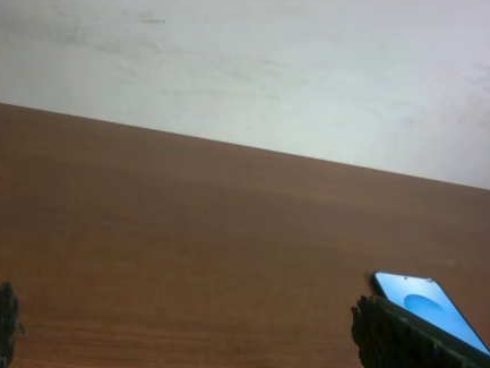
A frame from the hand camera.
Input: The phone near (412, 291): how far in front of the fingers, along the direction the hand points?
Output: 8.7 inches
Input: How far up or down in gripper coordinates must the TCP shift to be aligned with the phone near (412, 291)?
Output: 7.8 inches down
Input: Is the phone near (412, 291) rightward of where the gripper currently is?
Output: yes
